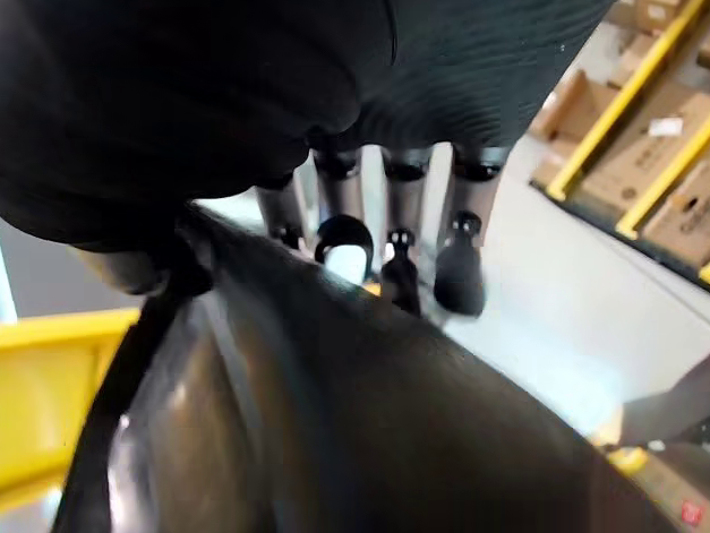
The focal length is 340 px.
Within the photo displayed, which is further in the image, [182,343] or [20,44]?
[182,343]

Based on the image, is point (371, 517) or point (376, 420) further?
point (371, 517)

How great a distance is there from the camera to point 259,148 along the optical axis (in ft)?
0.209

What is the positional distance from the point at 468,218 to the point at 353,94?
3.37 inches

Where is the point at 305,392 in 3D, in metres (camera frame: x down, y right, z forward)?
(0.024, -0.009, 0.064)

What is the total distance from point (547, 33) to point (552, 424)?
76mm

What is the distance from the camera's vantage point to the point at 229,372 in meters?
0.073

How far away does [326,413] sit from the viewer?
6.1cm

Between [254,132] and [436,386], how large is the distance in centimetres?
5.7

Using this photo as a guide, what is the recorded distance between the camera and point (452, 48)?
0.068m

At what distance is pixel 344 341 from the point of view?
7.2cm

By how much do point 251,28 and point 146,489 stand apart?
0.089 m

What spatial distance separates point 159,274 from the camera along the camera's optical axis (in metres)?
0.087

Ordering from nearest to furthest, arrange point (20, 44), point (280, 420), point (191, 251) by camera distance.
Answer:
point (20, 44) < point (280, 420) < point (191, 251)

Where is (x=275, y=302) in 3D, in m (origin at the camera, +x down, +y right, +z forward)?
(0.008, -0.018, 0.077)

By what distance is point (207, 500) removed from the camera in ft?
0.211

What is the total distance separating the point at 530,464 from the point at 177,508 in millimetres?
86

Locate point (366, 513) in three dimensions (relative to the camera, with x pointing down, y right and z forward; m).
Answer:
(0.058, 0.003, 0.078)

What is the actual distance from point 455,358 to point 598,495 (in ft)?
0.202

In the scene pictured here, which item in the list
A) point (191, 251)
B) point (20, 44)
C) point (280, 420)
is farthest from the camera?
point (191, 251)

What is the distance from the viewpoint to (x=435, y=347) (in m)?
0.071

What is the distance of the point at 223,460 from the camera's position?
0.066 meters

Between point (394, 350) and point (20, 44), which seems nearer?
point (20, 44)
